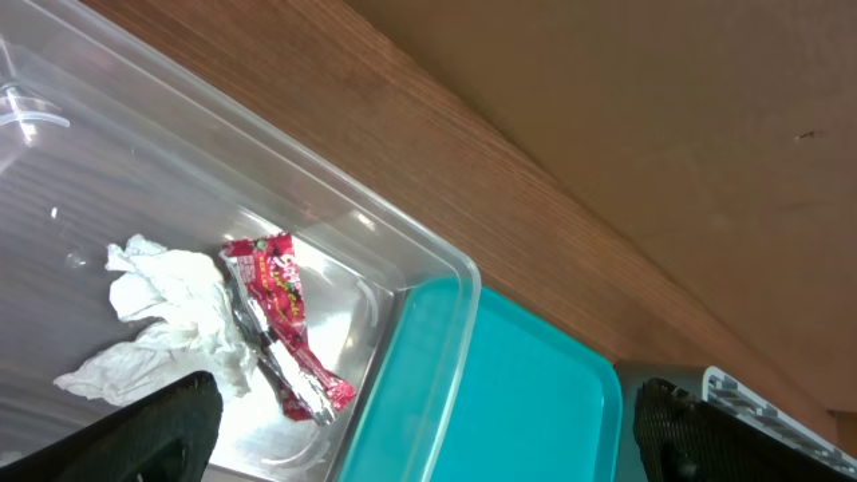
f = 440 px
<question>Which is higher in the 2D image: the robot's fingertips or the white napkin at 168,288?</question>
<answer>The white napkin at 168,288.</answer>
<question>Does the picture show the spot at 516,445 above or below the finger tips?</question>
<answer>Below.</answer>
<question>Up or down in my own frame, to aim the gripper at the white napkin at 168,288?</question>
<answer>Down.</answer>
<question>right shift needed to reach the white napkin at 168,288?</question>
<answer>Nope.</answer>
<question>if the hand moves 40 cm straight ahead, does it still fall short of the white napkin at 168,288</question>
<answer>Nope.</answer>
